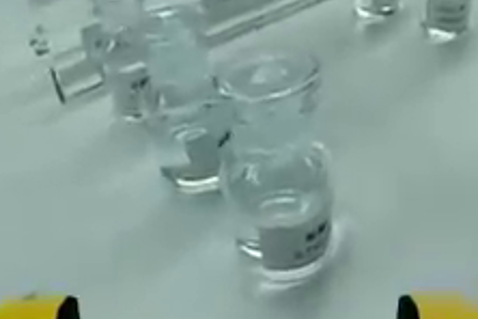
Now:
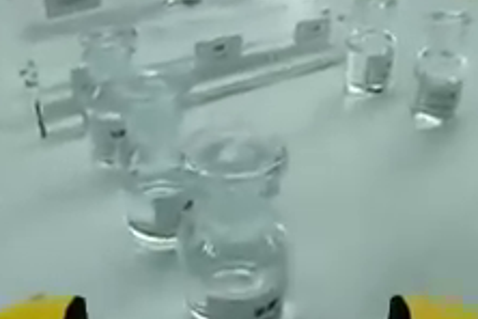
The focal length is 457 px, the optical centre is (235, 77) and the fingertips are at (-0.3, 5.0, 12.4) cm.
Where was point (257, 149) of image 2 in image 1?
[289, 67]
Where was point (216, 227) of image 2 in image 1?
[257, 153]
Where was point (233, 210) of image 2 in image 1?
[273, 132]
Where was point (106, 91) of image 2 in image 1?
[122, 41]
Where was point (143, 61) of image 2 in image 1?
[154, 6]
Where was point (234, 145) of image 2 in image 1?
[265, 67]
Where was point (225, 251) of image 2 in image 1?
[267, 178]
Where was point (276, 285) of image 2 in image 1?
[322, 208]
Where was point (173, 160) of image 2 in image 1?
[202, 97]
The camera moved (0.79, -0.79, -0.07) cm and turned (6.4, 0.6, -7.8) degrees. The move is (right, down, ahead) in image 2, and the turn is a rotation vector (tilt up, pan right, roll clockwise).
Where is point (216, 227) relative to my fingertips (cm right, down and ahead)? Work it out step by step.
Same point in image 1: (257, 153)
Lens distortion: too large to triangulate
Depth by eye ≈ 15.7 cm
Right of the camera ≈ -0.7 cm
Down from the camera ≈ 5.3 cm
Offset = (right, down, depth) − fingertips = (-0.7, 5.3, 15.7) − (-0.3, 5.0, 12.4) = (-0.4, 0.3, 3.3) cm
If I closed now, would that point be between the fingertips? no
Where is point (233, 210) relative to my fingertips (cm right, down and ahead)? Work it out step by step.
Same point in image 1: (273, 132)
Lens distortion: small
Corrected for the turn = (273, 132) rotated by (-6.4, -0.6, 7.8) degrees = (257, 189)
Parallax in x = 257 − 233 = 24 px
Pixels from centre = 257 − 235 = 22 px
Depth = (focal length × move right − pixels from centre × move ahead) ÷ parallax = (457 × 0.79 − 22 × (-0.07)) ÷ 24 = (361.03 − (-1.54)) ÷ 24 = 362.57 ÷ 24 = 15.1 cm
Right of the camera = (x − centre x) × depth ÷ focal length = (233 − 235) × 15.1 ÷ 457 = -0.1 cm
Down from the camera = (y − centre y) × depth ÷ focal length = (210 − 77) × 15.1 ÷ 457 = 4.4 cm
Offset = (right, down, depth) − fingertips = (-0.1, 4.4, 15.1) − (-0.3, 5.0, 12.4) = (0.2, -0.6, 2.7) cm
If I closed now, would that point be between the fingertips? no
